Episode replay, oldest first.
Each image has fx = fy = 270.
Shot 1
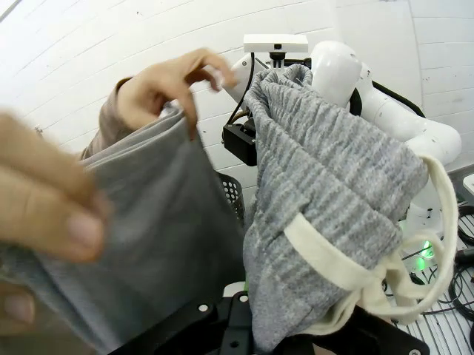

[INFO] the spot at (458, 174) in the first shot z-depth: 1.70m.
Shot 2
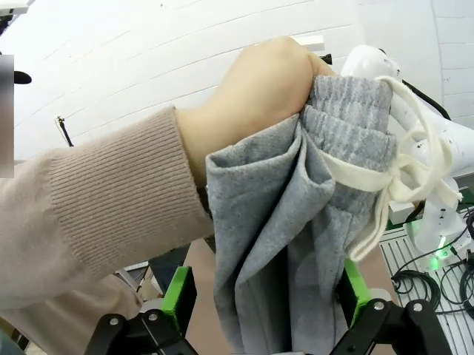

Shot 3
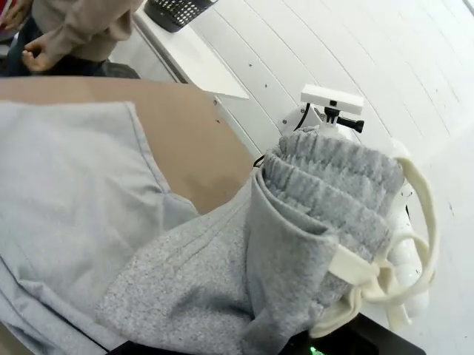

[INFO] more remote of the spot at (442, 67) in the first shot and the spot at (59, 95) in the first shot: The spot at (59, 95) in the first shot.
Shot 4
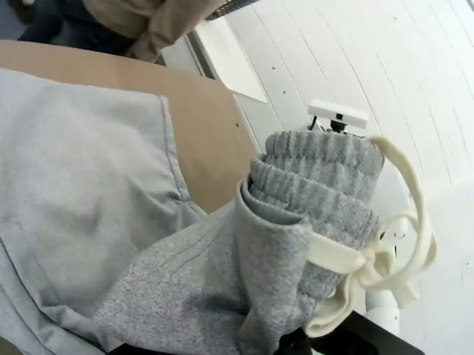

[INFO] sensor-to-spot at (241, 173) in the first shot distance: 1.90m.
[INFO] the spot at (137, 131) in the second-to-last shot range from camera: 0.40m.
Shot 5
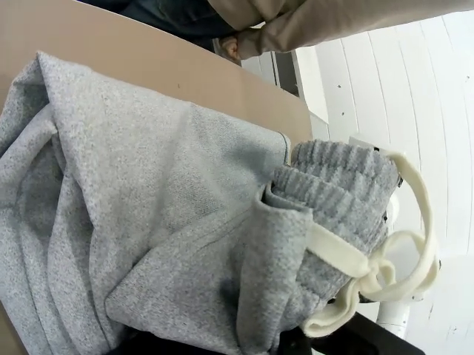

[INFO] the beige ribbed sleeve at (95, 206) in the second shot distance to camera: 0.13m.
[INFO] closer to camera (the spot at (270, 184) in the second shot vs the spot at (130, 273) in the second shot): The spot at (270, 184) in the second shot.
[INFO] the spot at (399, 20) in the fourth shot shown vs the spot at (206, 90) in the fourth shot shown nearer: The spot at (206, 90) in the fourth shot shown.
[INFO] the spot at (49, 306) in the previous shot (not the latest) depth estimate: 0.15m.
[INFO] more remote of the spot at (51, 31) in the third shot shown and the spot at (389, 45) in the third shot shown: The spot at (389, 45) in the third shot shown.
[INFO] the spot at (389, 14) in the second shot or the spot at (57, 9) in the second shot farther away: The spot at (57, 9) in the second shot.
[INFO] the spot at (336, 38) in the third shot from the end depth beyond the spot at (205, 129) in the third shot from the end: 0.88m.
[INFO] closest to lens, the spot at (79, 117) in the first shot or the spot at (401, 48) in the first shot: The spot at (401, 48) in the first shot.
